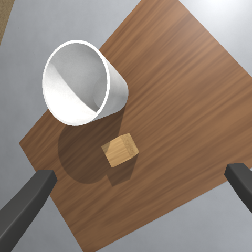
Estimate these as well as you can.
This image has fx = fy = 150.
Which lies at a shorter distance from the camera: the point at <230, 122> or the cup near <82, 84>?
the point at <230, 122>
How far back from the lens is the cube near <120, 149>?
about 20.4 cm
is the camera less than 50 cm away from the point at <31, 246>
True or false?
true
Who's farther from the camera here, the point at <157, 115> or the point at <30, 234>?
the point at <30, 234>
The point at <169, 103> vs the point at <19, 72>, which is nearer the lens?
the point at <169, 103>
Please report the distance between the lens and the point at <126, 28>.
about 22.3 cm
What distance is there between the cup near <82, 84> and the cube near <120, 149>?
about 11.3 cm
